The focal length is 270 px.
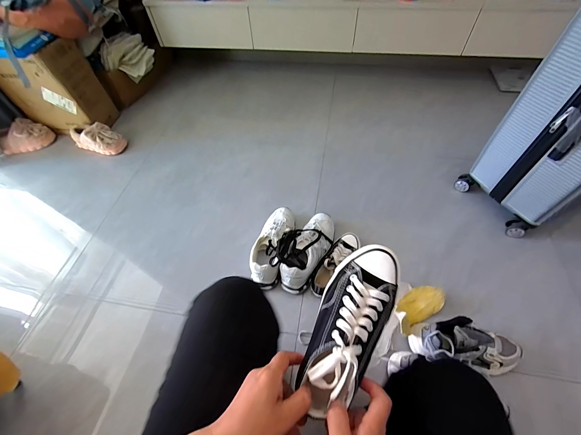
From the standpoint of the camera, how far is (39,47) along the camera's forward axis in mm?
1158

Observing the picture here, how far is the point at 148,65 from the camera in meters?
1.495

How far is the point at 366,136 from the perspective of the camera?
1283mm

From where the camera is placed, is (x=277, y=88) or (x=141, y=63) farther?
(x=277, y=88)

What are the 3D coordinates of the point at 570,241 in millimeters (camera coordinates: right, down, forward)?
(1018, 89, 988)

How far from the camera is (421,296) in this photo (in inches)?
31.67

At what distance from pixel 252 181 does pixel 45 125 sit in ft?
4.148

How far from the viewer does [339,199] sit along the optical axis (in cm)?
107.3

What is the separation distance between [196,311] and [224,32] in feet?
4.766

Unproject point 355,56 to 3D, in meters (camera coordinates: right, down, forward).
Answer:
(0.356, -0.881, 1.477)

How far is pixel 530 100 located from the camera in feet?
2.497

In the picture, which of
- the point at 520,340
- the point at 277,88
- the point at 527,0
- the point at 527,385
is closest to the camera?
the point at 527,385

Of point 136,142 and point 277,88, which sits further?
point 277,88

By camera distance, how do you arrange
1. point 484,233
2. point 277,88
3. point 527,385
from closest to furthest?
point 527,385 → point 484,233 → point 277,88

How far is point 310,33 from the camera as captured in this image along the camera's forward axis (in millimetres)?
1365

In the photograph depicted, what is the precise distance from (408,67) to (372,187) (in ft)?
2.935

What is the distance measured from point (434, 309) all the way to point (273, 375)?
0.662 metres

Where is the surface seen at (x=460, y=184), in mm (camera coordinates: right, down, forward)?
(678, -131, 1085)

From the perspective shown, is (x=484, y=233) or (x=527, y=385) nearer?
(x=527, y=385)

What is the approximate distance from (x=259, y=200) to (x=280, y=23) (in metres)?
0.941

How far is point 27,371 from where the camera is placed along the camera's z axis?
81.2cm

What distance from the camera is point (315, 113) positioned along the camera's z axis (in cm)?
144.1

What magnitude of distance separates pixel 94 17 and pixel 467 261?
1.820m
